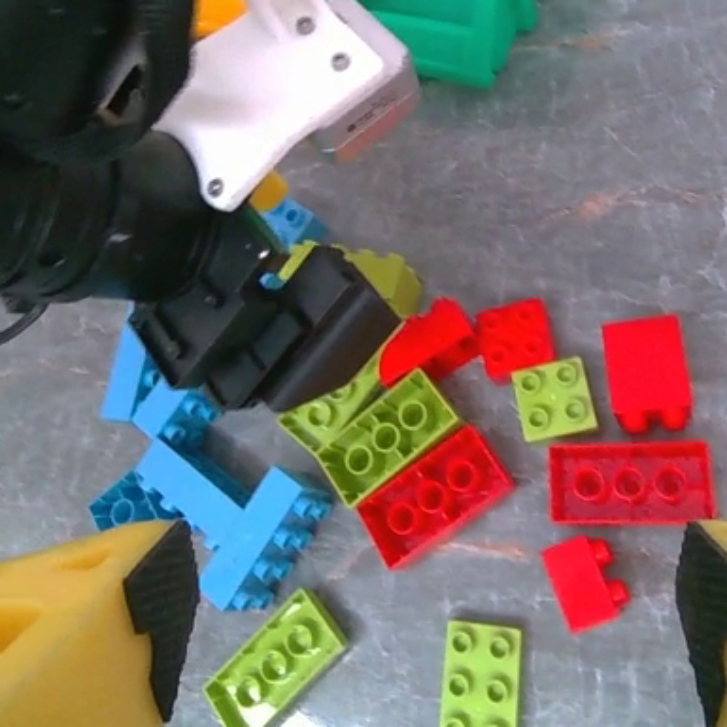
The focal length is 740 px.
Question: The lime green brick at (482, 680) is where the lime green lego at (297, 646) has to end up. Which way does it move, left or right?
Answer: Right.

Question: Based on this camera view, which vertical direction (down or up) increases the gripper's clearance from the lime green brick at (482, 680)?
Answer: Up.

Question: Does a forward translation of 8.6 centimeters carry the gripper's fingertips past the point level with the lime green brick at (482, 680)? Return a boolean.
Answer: False

